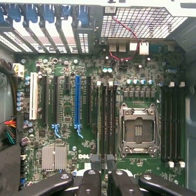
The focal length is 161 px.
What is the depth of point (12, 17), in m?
0.19
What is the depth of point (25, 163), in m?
0.30
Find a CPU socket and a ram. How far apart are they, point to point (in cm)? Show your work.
CPU socket: at (139, 130), depth ≈ 30.7 cm
Ram: at (99, 118), depth ≈ 30.4 cm
Offset across the image ≈ 8.0 cm
Depth offset = 30.7 − 30.4 = 0.3 cm
Total distance = √(offset across the image² + depth offset²) = √(8.0² + 0.3²) = 8.0 cm
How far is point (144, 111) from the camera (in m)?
0.31
